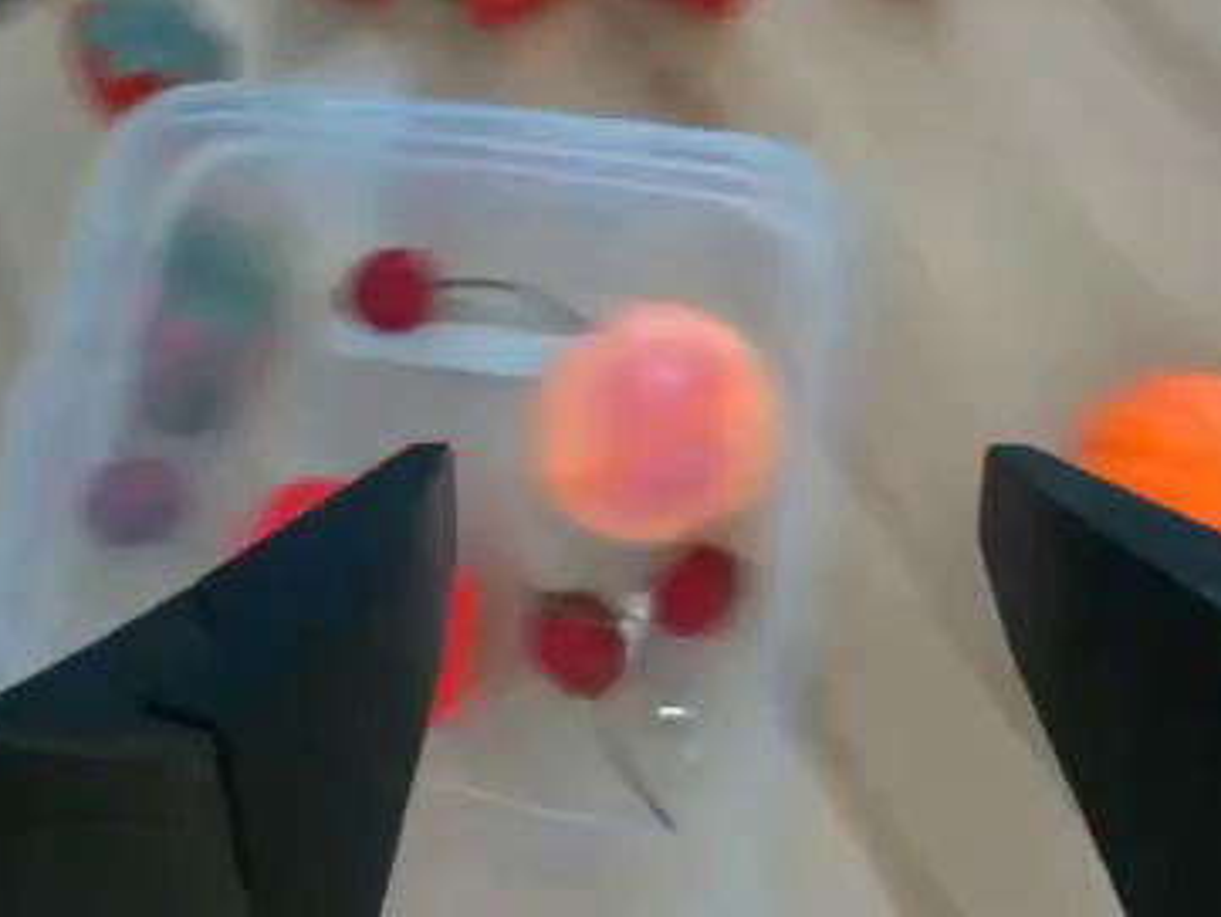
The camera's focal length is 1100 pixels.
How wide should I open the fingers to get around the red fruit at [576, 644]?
approx. 0.8 in
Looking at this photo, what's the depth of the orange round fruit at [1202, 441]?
approx. 8.5 in
